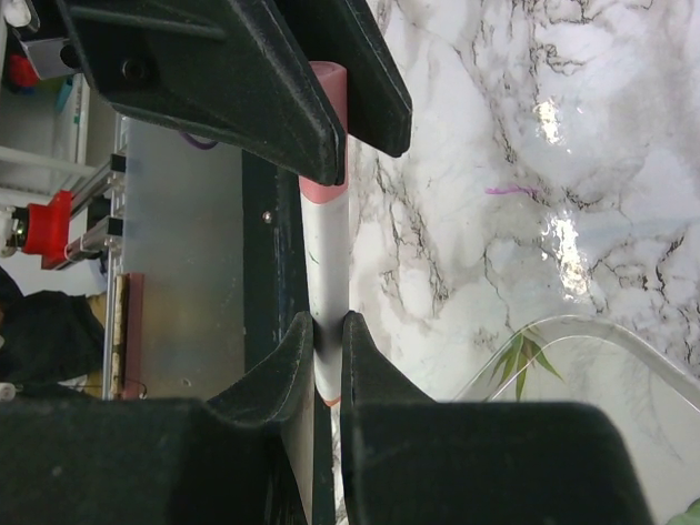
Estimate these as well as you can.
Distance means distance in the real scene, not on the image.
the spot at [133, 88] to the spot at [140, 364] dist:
59.0cm.
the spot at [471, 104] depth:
28.5cm.
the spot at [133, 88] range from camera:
12.0cm.
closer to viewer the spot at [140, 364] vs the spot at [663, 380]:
The spot at [663, 380].
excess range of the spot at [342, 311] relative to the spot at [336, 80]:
3.2cm.
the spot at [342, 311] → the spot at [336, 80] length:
6.4cm.
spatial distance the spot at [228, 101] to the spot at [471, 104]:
22.2cm.
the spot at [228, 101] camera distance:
10.2cm.
